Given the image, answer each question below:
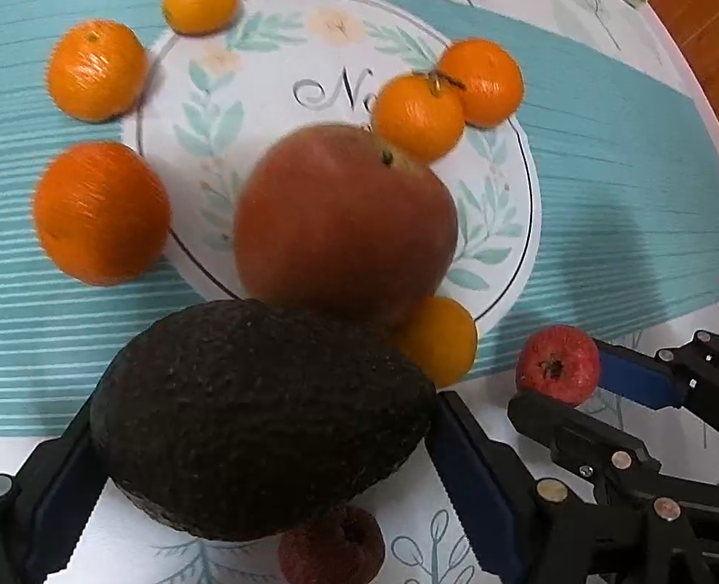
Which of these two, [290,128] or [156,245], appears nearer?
[156,245]

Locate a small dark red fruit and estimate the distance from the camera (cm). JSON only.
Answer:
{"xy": [331, 548], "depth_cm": 11.6}

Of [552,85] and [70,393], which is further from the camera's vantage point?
[552,85]

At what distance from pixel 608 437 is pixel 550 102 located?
219mm

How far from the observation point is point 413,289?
129 mm

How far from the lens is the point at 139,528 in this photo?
120 mm

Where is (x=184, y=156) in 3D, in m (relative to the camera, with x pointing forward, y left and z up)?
(0.158, 0.066, 0.053)

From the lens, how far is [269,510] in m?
0.079

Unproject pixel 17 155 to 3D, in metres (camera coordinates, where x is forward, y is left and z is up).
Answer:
(0.131, 0.131, 0.054)

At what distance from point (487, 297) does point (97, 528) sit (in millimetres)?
178

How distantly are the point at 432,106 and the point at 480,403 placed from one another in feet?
0.400

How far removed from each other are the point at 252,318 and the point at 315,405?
0.89 inches

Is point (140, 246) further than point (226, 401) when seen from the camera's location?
Yes

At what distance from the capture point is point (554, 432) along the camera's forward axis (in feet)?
0.449

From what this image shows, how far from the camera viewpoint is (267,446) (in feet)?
0.253

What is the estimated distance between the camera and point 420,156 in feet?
0.593

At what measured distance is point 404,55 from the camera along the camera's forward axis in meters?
0.217

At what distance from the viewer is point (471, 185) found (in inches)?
8.15
